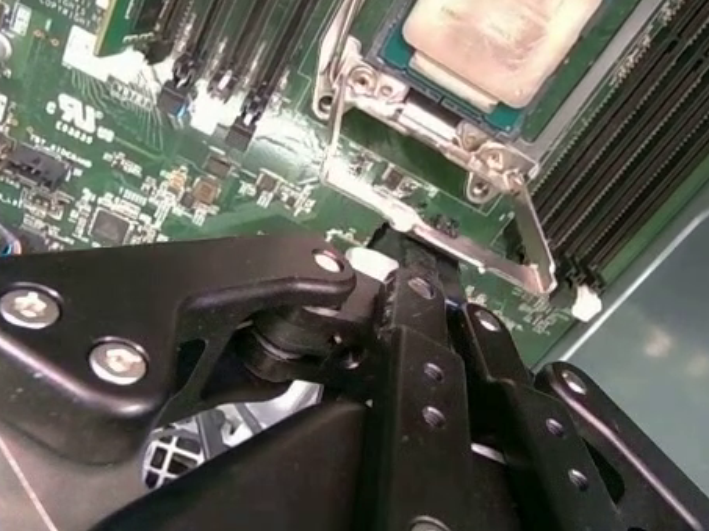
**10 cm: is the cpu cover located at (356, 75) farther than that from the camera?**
yes

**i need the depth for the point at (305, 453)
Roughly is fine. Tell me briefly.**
Looks like 7 cm.

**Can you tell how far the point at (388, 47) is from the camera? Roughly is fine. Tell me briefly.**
Estimated at 17 cm.

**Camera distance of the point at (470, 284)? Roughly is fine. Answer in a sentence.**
It's 22 cm away.

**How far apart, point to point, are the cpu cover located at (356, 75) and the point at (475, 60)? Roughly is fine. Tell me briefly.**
3 cm

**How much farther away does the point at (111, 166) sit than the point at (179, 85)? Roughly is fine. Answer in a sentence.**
Depth difference is 3 cm.

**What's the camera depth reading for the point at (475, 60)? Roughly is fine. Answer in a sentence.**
I'd say 17 cm.

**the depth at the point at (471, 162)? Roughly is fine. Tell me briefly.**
Looks like 19 cm.

